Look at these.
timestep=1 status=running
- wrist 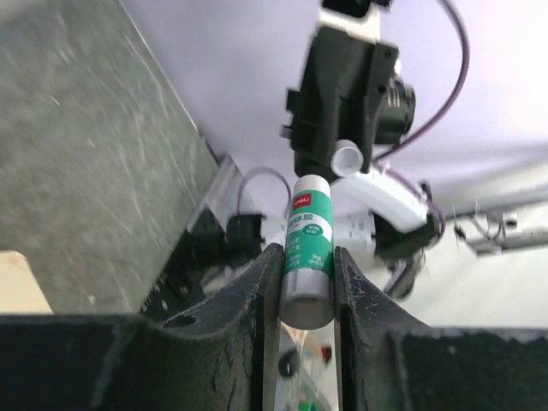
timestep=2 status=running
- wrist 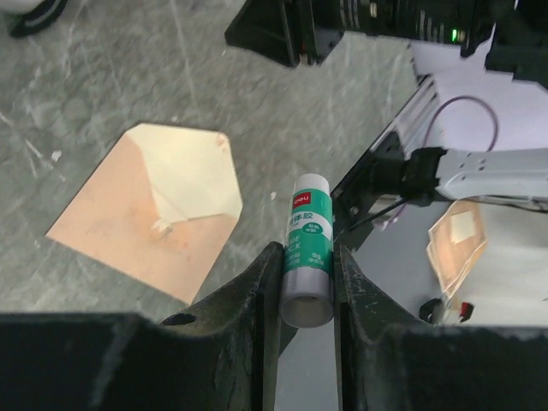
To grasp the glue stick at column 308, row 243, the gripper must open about 1.7 centimetres.
